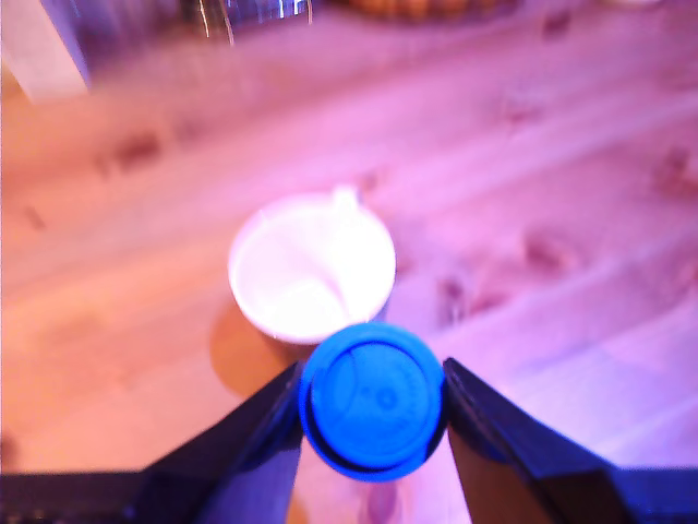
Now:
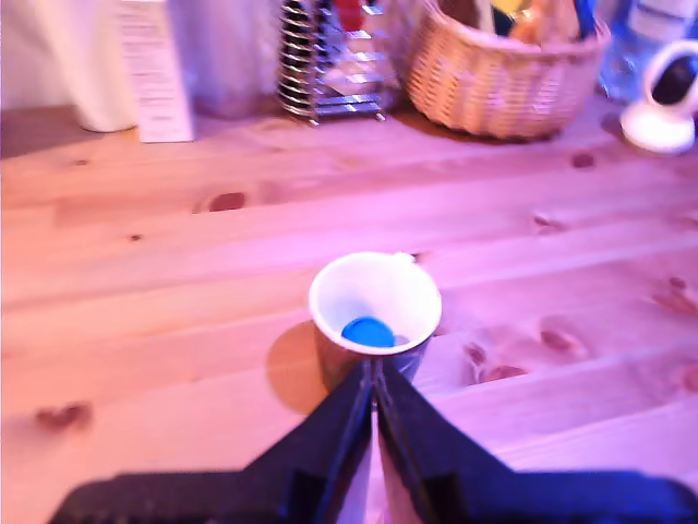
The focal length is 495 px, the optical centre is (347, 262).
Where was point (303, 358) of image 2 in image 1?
[250, 331]
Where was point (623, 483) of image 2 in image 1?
on the gripper
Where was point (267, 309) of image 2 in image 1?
[201, 279]
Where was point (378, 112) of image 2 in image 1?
[308, 15]
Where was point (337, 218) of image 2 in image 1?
[273, 153]
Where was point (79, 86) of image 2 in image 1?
out of view
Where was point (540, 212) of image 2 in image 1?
[511, 100]
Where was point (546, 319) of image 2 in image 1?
[531, 229]
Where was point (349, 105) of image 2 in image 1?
[271, 12]
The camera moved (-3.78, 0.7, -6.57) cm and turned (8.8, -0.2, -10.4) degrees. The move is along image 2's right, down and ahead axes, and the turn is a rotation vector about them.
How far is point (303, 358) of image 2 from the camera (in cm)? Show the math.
Match in image 1: (250, 331)
Lens distortion: small
Corrected for the turn = (250, 331) rotated by (-8.8, 0.2, 10.4) degrees = (231, 391)
Parallax in x = 231 − 303 = -72 px
Pixels from centre = 231 − 347 = -116 px
Depth = (focal length × move right − pixels from centre × move ahead) ÷ parallax = (495 × (-3.78) − (-116) × (-6.57)) ÷ (-72) = (-1871.1 − 762.12) ÷ (-72) = -2633.22 ÷ (-72) = 36.6 cm
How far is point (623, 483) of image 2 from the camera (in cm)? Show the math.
Match in image 1: it moves with the camera, so can't triangulate
Depth by eye ≈ 5.5 cm
